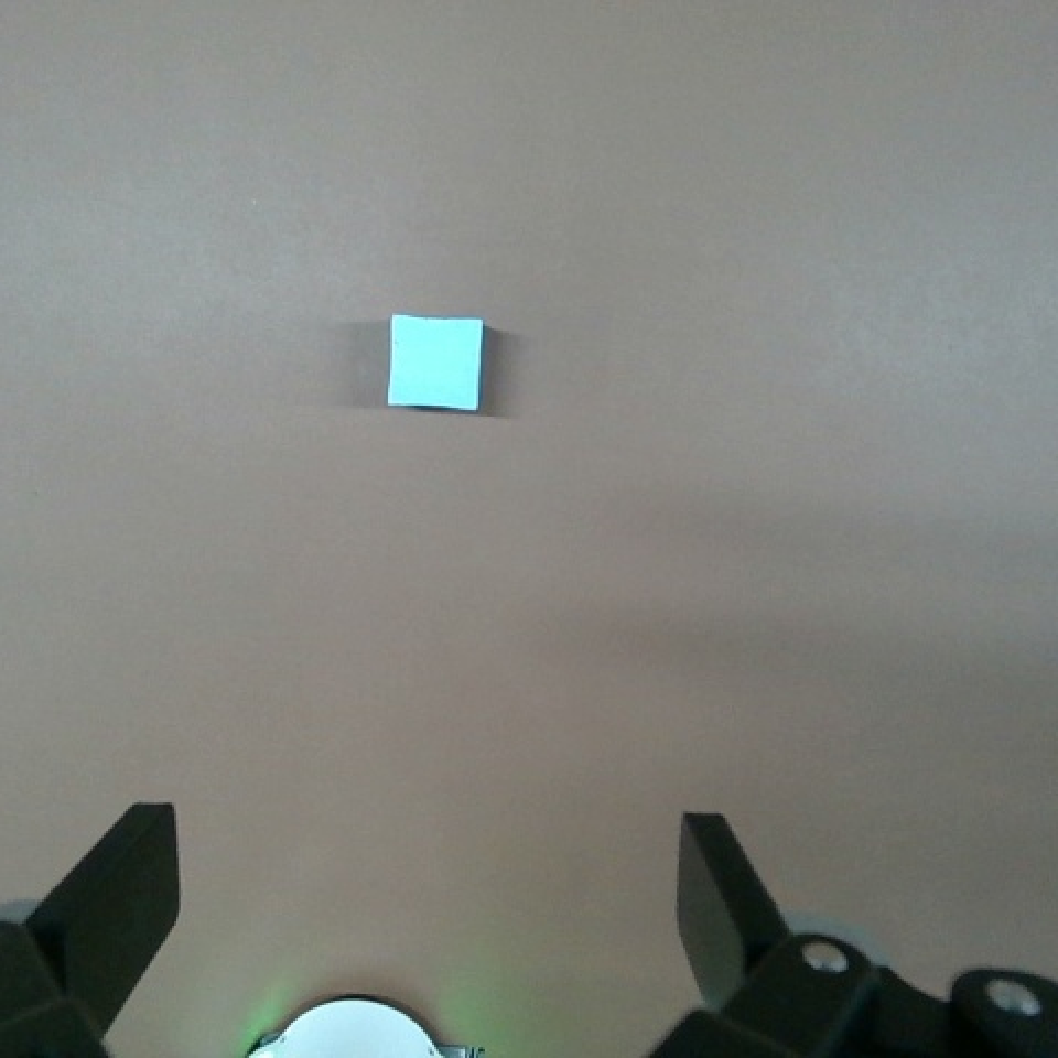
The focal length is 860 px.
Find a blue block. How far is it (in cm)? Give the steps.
Pixel: (435, 351)
Endpoints: (390, 360), (478, 365)
Size in the image = sqrt((478 - 390)^2 + (365 - 360)^2) = 88 px
Actual size: about 5.9 cm
Depth = focal length * actual size / size in the image = 860 * 5.9 / 88 = 57.7 cm
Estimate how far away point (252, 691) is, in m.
0.66
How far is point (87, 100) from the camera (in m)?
0.59
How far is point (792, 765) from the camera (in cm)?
67.2
